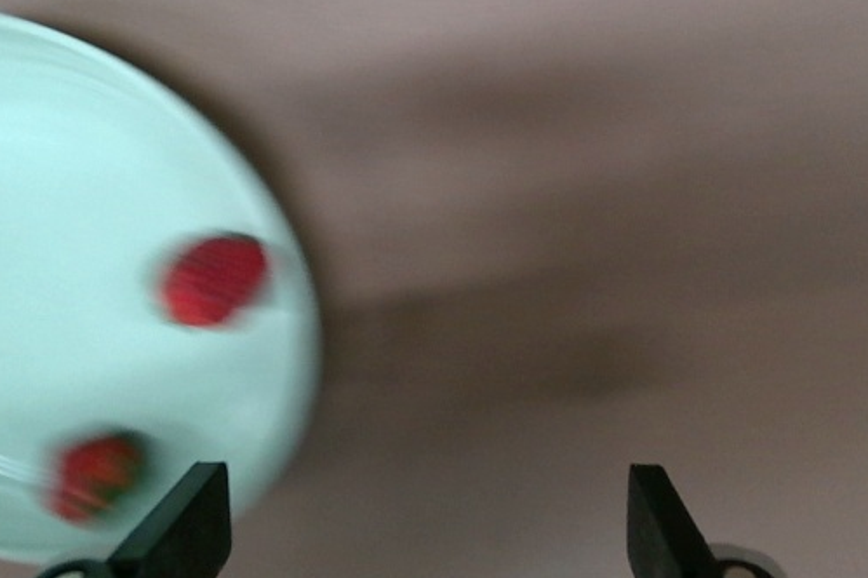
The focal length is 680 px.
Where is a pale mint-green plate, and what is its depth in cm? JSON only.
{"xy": [63, 173], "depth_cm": 22.3}
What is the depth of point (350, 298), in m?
0.24
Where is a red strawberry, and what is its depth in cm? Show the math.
Pixel: (214, 277)
Endpoints: (169, 314), (259, 243)
Span in the image = √((259 − 169)² + (314 − 243)²) = 115 px
True span ≈ 3.5 cm
Distance = focal length × true span / span in the image = 680 × 3.5 / 115 = 20.7 cm
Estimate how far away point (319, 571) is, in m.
0.28
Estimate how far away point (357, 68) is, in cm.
21.7
